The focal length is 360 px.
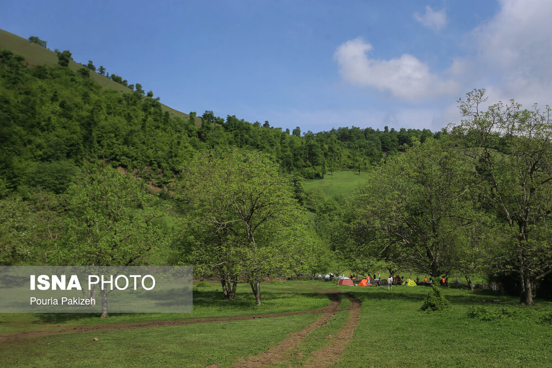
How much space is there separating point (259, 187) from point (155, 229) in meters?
8.78

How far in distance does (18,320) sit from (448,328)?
2776 cm

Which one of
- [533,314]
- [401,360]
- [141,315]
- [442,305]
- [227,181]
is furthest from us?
[227,181]

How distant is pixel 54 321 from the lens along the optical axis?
25.4 metres

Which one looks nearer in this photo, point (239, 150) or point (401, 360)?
point (401, 360)

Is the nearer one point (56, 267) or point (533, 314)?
point (533, 314)

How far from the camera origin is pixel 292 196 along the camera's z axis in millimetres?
32656

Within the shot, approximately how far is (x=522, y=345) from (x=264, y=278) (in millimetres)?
19420

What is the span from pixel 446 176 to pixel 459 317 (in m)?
16.3

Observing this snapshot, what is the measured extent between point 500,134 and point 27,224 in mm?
42177

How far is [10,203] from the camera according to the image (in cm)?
3631

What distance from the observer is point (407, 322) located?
18547 mm

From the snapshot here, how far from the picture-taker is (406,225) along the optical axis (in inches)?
1340

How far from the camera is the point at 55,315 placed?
2723 cm

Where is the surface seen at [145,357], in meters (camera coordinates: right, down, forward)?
(-4.89, 6.51, 13.41)

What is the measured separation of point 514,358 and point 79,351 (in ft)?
52.9

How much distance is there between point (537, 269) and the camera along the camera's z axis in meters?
23.4

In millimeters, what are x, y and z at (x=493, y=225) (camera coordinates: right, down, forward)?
(16374, 3113, 26953)

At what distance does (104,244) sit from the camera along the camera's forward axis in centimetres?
2466

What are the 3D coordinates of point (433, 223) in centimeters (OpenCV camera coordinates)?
(1498, 378, 3406)

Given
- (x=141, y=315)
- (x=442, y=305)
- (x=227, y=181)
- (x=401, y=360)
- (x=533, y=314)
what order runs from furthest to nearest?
(x=227, y=181), (x=141, y=315), (x=442, y=305), (x=533, y=314), (x=401, y=360)

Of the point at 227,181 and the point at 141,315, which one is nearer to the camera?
the point at 141,315

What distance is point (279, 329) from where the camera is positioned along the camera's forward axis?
18.5 metres
